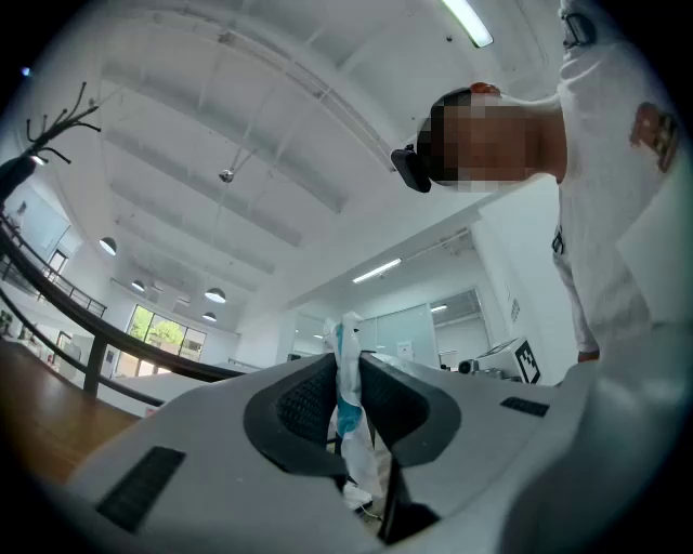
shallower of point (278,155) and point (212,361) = point (278,155)
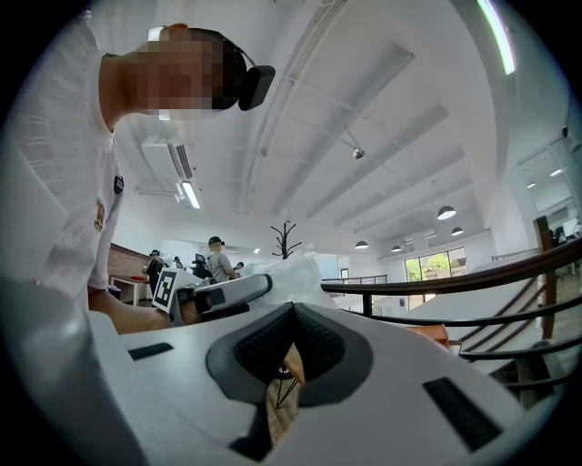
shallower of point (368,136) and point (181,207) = point (368,136)
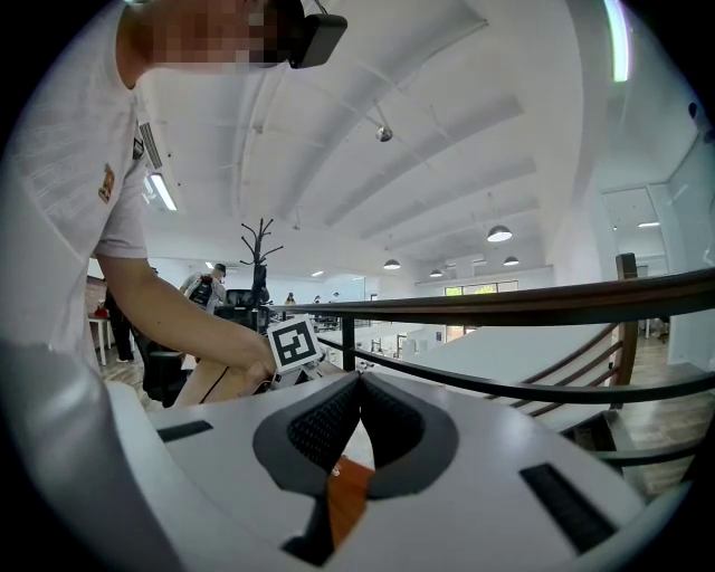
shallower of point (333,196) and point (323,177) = point (323,177)
